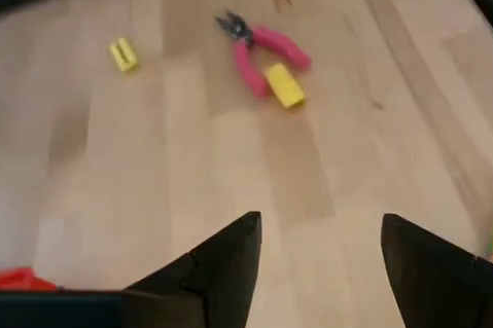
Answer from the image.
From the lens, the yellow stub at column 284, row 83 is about 12.6 in away.
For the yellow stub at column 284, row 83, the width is 1.0 in.
